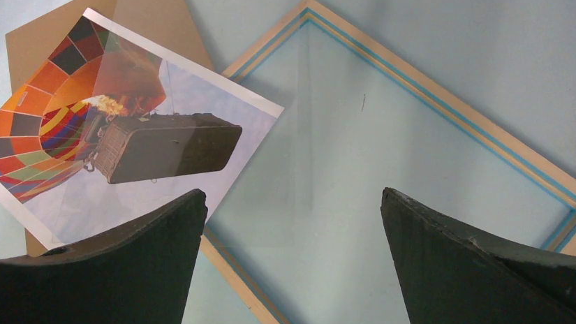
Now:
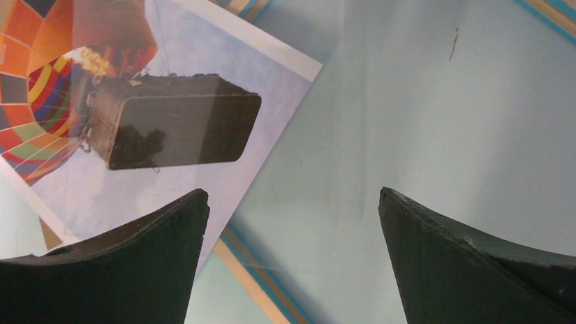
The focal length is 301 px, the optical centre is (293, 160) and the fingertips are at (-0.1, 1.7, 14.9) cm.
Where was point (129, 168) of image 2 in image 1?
[129, 181]
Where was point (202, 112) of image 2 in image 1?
[197, 138]
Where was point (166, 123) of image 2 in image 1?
[167, 146]
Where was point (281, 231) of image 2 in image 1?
[249, 226]
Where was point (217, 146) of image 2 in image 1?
[207, 161]
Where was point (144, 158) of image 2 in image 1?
[144, 172]
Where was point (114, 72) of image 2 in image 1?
[127, 113]
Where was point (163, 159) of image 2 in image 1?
[160, 172]
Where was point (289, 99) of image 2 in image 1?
[261, 129]
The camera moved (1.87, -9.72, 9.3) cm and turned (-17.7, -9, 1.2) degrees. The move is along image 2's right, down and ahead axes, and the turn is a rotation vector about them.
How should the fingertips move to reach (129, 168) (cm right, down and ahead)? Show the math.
Same point in image 1: (129, 181)
Lens distortion: small
With the camera's turn undone = (129, 181) rotated by (17.7, 9, -1.2) degrees = (183, 91)
Parallax in y = 91 - 168 = -77 px
Pixels from centre = 91 - 160 = -69 px
Depth = (focal length · move down - pixels from centre · move ahead) / parallax = (301 · (-9.72) - (-69) · 9.3) / (-77) = (-2925.72 - (-641.7)) / (-77) = -2284.02 / (-77) = 29.7 cm
Right of the camera = (x - centre x) · depth / focal length = (129 - 293) · 29.7 / 301 = -16.2 cm
Down from the camera = (y - centre y) · depth / focal length = (168 - 160) · 29.7 / 301 = 0.8 cm
From the fingertips = (right, down, depth) - fingertips = (-16.2, 0.8, 29.7) - (-0.1, 1.7, 14.9) = (-16.1, -0.9, 14.8) cm
Between the fingers? no
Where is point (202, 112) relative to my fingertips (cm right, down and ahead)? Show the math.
Same point in image 1: (197, 138)
Lens distortion: small
With the camera's turn undone = (197, 138) rotated by (17.7, 9, -1.2) degrees = (241, 43)
Parallax in y = 43 - 112 = -69 px
Pixels from centre = 43 - 160 = -117 px
Depth = (focal length · move down - pixels from centre · move ahead) / parallax = (301 · (-9.72) - (-117) · 9.3) / (-69) = (-2925.72 - (-1088.1)) / (-69) = -1837.62 / (-69) = 26.6 cm
Right of the camera = (x - centre x) · depth / focal length = (202 - 293) · 26.6 / 301 = -8.0 cm
Down from the camera = (y - centre y) · depth / focal length = (112 - 160) · 26.6 / 301 = -4.2 cm
From the fingertips = (right, down, depth) - fingertips = (-8.0, -4.2, 26.6) - (-0.1, 1.7, 14.9) = (-7.9, -5.9, 11.7) cm
Between the fingers? no
